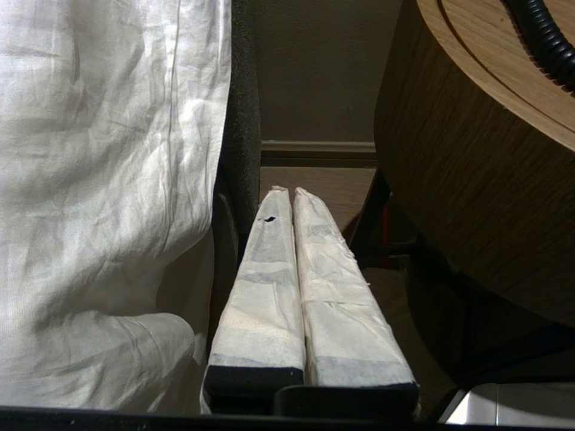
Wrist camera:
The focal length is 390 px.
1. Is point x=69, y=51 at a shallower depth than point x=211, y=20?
Yes
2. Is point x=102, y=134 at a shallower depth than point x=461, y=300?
Yes
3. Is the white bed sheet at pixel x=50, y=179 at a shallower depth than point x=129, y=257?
Yes
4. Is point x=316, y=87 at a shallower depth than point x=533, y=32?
No
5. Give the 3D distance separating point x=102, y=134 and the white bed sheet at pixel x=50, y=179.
4.4cm
